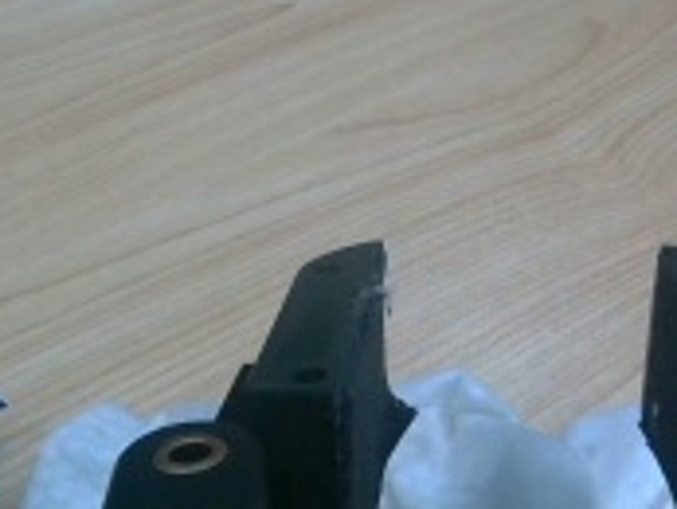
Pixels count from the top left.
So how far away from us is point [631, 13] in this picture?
It's 266 millimetres away.
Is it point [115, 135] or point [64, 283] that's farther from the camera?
That would be point [115, 135].
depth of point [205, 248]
Around 195 millimetres.
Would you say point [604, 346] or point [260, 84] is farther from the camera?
Point [260, 84] is further away.
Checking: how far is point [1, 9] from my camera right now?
It's 261 millimetres away.
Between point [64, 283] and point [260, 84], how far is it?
I'd say 81 millimetres.
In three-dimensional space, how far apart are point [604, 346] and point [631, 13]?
~138 millimetres
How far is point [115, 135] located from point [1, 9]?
approx 70 millimetres
